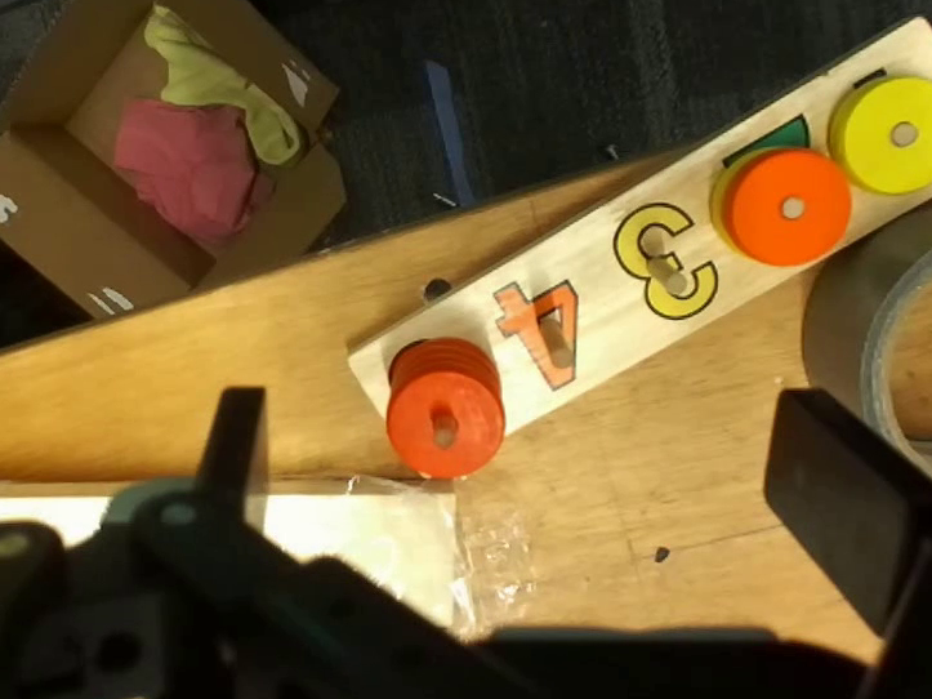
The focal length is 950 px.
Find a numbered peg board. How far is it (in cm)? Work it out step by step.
Location: (634, 274)
Opposite edges: (634, 186), (712, 320)
Size in the image = √((712 - 634)² + (320 - 186)²) = 155 px
Actual size ≈ 5.5 cm
Distance = focal length · actual size / size in the image = 950 · 5.5 / 155 = 33.7 cm
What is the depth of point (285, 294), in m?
0.361
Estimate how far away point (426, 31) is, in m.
1.140
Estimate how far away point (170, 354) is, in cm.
37.3
